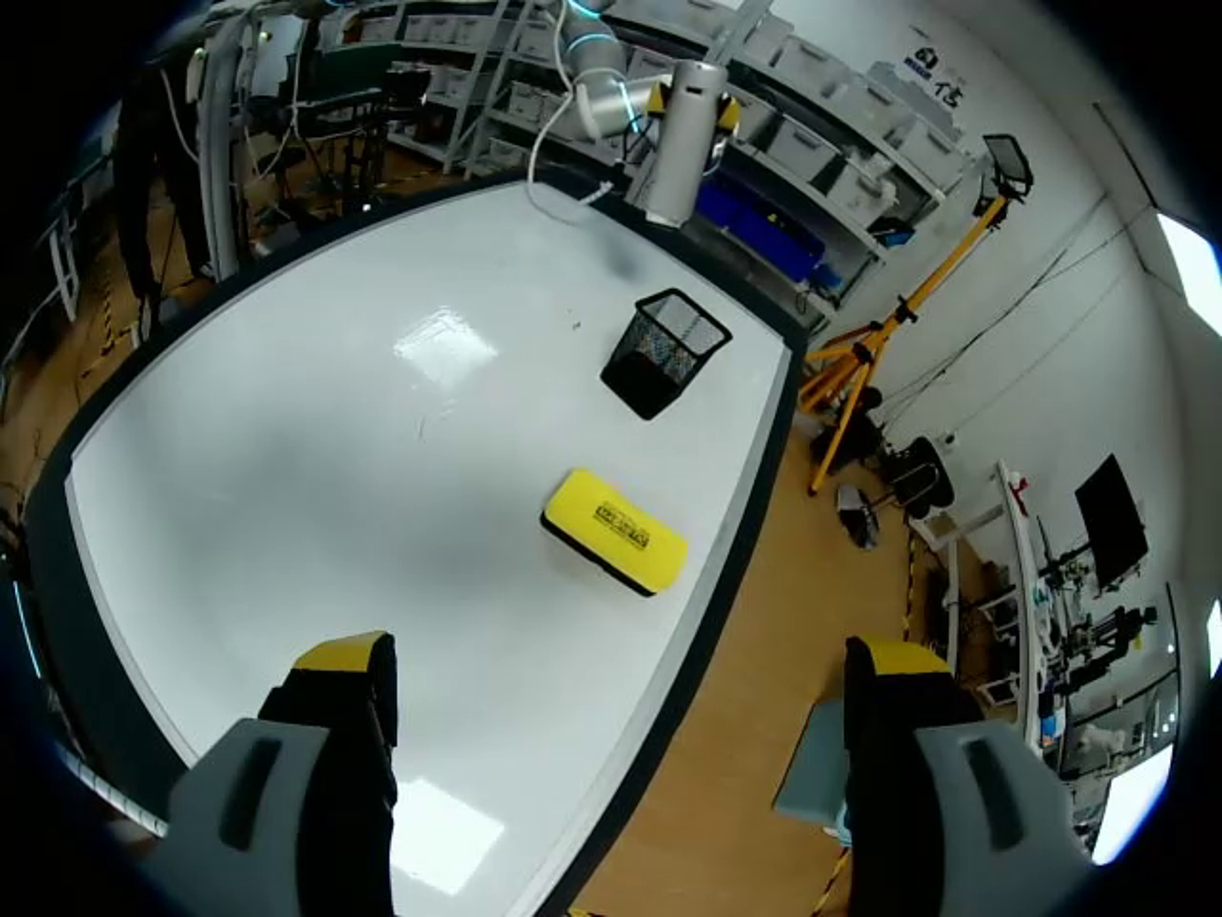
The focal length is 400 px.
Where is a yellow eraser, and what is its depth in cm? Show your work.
Location: (587, 514)
Endpoints: (556, 493), (676, 575)
Size in pixels = sqrt((676 - 556)^2 + (575 - 493)^2) = 145 px
Real size: about 10.9 cm
Depth = focal length * real size / size in pixels = 400 * 10.9 / 145 = 30.1 cm
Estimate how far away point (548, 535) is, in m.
0.30
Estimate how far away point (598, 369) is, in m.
0.41
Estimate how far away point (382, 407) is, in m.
0.29
